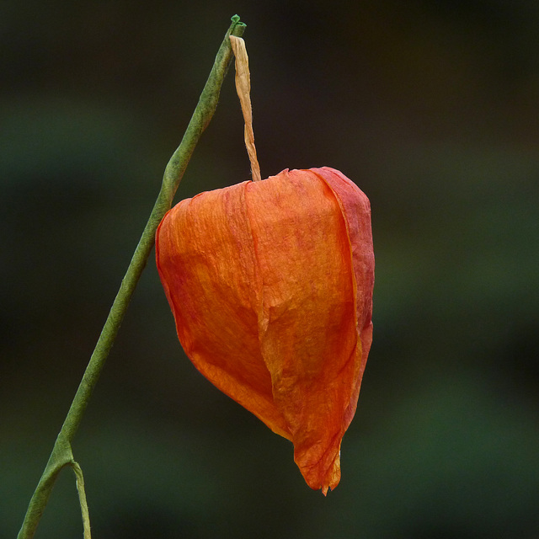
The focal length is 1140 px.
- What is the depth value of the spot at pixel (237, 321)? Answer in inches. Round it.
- 7 inches
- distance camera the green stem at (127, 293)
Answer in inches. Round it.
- 8 inches
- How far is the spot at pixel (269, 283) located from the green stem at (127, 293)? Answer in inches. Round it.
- 1 inch
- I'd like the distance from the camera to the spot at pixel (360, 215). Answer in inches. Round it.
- 8 inches
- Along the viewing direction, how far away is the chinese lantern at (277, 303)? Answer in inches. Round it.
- 7 inches
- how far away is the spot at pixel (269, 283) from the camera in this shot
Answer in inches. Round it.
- 7 inches
